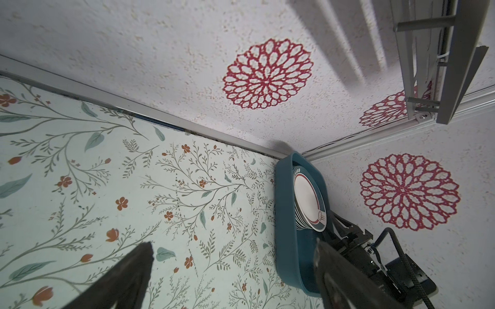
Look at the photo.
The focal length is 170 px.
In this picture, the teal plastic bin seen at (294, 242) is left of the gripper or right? Right
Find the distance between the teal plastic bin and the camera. 0.402 m
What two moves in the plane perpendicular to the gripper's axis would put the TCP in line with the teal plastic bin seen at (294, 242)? 0.148 m to the right, 0.268 m down
